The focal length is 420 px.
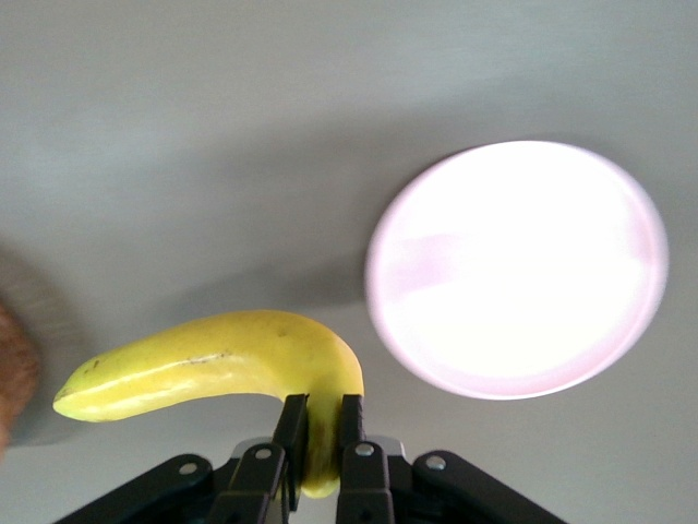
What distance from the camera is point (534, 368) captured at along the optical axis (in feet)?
1.087

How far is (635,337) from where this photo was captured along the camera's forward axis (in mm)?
327

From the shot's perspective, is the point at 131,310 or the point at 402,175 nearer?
the point at 402,175

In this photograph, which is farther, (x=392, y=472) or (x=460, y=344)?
(x=460, y=344)

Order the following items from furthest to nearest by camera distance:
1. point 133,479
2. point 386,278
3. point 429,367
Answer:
point 429,367 > point 386,278 > point 133,479

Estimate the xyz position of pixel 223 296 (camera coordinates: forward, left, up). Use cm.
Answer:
(36.3, 11.1, -2.8)

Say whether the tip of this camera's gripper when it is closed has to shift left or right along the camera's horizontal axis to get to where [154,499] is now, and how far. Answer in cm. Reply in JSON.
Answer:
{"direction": "left", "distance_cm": 3.5}

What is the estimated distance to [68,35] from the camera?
0.994ft

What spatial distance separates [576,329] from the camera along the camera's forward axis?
0.317 meters

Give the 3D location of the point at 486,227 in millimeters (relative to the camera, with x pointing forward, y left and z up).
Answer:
(303, -97, 26)

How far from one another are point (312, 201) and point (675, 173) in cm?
25.2

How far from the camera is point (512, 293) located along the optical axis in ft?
1.038

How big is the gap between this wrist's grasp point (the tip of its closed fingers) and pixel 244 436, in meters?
0.293

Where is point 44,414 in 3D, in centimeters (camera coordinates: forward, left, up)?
(44.3, 32.6, -16.0)

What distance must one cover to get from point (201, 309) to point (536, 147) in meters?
0.294

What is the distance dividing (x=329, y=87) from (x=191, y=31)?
0.104 metres

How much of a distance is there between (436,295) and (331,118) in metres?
0.152

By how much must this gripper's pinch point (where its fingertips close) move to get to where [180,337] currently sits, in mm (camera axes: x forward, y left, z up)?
(32, 69, 25)

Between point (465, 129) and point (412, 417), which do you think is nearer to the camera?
point (465, 129)

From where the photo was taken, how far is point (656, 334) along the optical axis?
1.064 ft

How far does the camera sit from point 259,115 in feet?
1.002

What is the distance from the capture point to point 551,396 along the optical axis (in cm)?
35.6

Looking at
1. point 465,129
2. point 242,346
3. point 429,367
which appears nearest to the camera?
point 242,346

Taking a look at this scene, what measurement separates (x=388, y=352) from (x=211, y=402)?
184mm

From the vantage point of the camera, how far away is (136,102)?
1.029ft

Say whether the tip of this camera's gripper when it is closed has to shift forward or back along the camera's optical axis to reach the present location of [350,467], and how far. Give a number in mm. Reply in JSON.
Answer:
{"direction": "back", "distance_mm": 54}

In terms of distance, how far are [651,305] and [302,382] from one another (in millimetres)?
267
